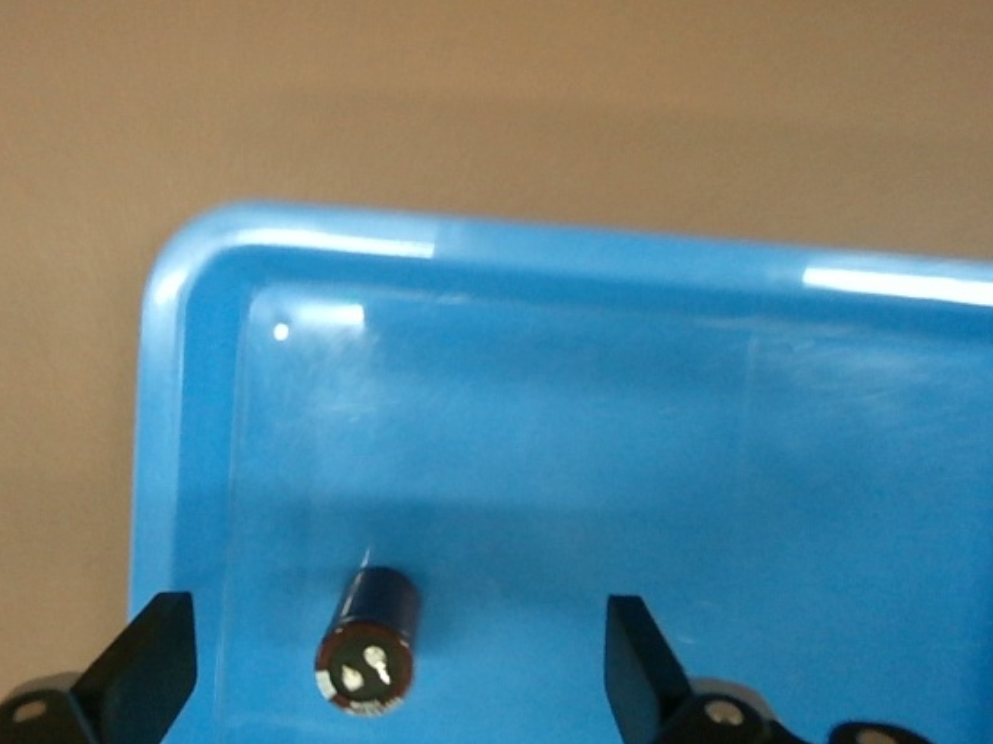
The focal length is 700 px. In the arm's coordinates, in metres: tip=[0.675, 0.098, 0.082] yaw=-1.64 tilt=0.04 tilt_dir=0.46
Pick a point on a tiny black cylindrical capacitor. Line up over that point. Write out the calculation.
Tiny black cylindrical capacitor: pixel (363, 667)
Where the gripper would land: (420, 533)
Error right in the image ≈ -0.014 m
Error up in the image ≈ -0.025 m
Image right, in the arm's axes = (cos(yaw), sin(yaw)) = (cos(-1.64), sin(-1.64)) = (-0.069, -0.998)
Image up, in the arm's axes = (-sin(yaw), cos(yaw)) = (0.998, -0.069)
Move = error right * image right + error up * image up = -0.014 * (-0.069, -0.998) + (-0.025) * (0.998, -0.069) = (-0.024, 0.016) m
New position = tip + move = (0.675, 0.098) + (-0.024, 0.016) = (0.651, 0.114) m
Distance to move = sqrt((-0.024)^2 + 0.016^2) = 0.029 m
Already lined up (within 0.02 m)? 0.029 >= 0.02, so no
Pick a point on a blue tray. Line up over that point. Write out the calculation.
Blue tray: pixel (543, 420)
Where the gripper would land: (420, 533)
Error right in the image ≈ 0.044 m
Error up in the image ≈ 0.040 m
Image right, in the arm's axes = (cos(yaw), sin(yaw)) = (cos(-1.64), sin(-1.64)) = (-0.069, -0.998)
Image up, in the arm's axes = (-sin(yaw), cos(yaw)) = (0.998, -0.069)
Move = error right * image right + error up * image up = 0.044 * (-0.069, -0.998) + 0.040 * (0.998, -0.069) = (0.037, -0.047) m
New position = tip + move = (0.675, 0.098) + (0.037, -0.047) = (0.712, 0.051) m
Distance to move = sqrt(0.037^2 + (-0.047)^2) = 0.060 m
Already lined up (within 0.02 m)? 0.060 >= 0.02, so no
